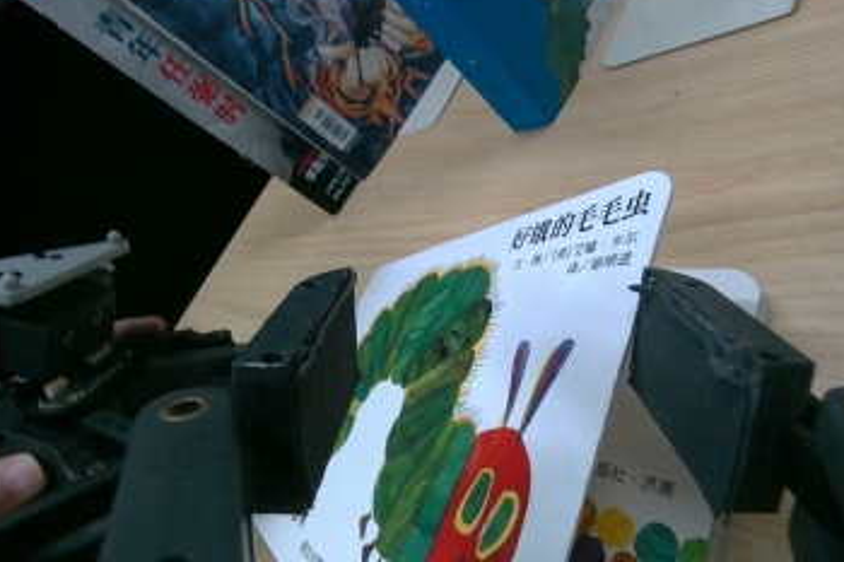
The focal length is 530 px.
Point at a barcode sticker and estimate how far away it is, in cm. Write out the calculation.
Pixel: (319, 116)
Endpoints: (304, 105), (350, 139)
Apparent span = sqrt((350 - 304)^2 + (139 - 105)^2) = 57 px
True span ≈ 3.9 cm
Distance from the camera = focal length * true span / apparent span = 530 * 3.9 / 57 = 36.3 cm
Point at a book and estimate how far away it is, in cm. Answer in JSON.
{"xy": [295, 66], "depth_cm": 35.9}
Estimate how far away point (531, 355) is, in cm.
10.6
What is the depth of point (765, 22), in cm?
19.7
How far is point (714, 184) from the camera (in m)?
0.174
